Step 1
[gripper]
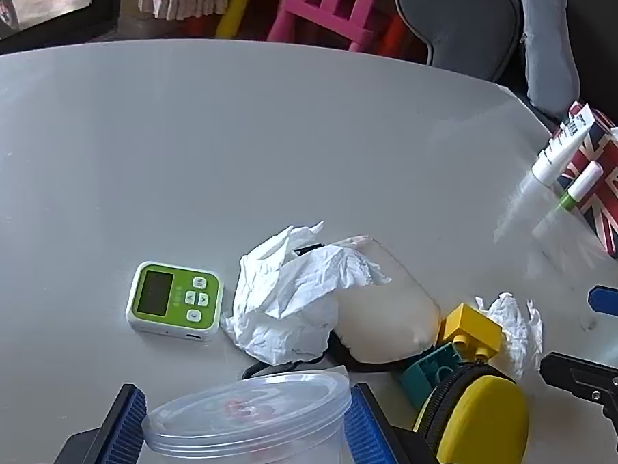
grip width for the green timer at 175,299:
1.9 inches
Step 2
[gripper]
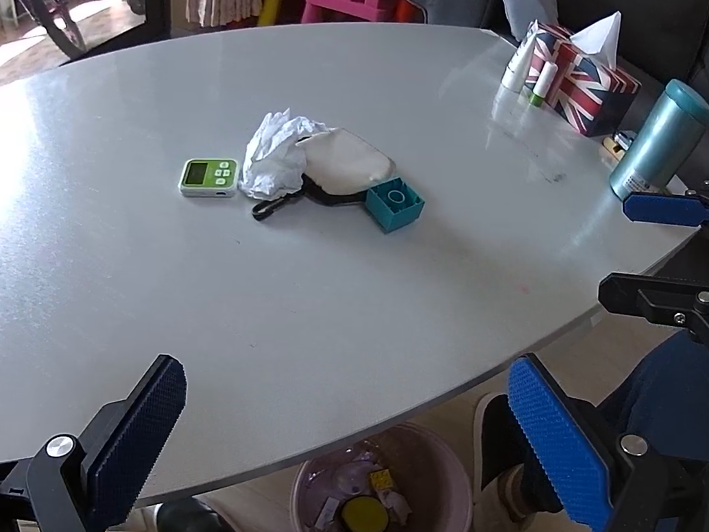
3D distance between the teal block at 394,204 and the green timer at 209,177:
5.8 inches
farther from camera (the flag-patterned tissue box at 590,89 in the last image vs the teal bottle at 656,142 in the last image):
the flag-patterned tissue box
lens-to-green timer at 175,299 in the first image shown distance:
8.4 inches
